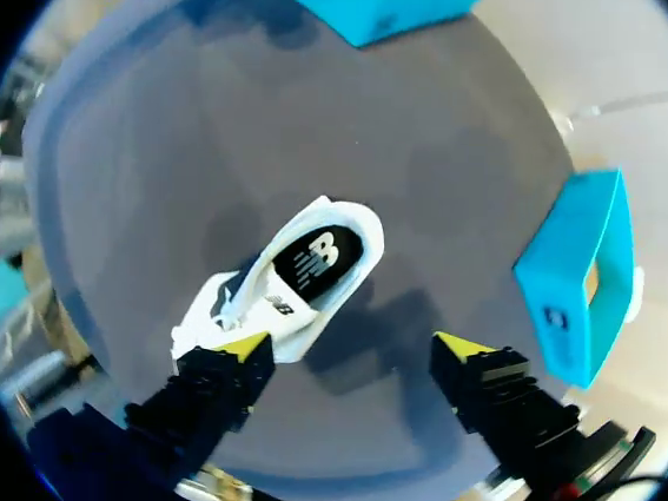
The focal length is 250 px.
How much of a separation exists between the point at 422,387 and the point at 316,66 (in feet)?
1.586

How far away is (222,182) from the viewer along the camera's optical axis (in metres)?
0.259

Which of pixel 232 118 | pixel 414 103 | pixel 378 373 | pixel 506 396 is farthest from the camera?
pixel 378 373

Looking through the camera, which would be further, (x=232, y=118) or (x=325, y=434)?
(x=325, y=434)

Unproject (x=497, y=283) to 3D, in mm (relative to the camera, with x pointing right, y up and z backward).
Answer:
(255, -54, -326)

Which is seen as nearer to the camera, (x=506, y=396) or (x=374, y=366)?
(x=506, y=396)

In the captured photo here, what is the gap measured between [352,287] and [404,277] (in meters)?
0.126

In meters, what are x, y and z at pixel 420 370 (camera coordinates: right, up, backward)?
(0.124, -0.179, -0.321)

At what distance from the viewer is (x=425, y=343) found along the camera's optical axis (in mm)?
317

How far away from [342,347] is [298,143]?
9.99 inches

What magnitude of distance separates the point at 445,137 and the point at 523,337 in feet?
1.292

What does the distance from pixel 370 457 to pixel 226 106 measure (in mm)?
593

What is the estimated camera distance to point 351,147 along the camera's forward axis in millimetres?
275

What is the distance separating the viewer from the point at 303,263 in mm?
240

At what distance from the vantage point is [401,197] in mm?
289

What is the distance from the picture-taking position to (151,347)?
0.263m

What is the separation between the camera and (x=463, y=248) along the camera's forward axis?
30.9 cm

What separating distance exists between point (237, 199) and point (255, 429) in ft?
1.096

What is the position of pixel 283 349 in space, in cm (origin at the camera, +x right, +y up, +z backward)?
(-4.0, -7.7, -18.0)

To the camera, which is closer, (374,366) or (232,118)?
(232,118)

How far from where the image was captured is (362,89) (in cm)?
26.7

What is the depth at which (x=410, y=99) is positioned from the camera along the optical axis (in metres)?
0.277

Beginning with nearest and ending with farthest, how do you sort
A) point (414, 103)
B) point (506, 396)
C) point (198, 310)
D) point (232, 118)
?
1. point (506, 396)
2. point (198, 310)
3. point (232, 118)
4. point (414, 103)
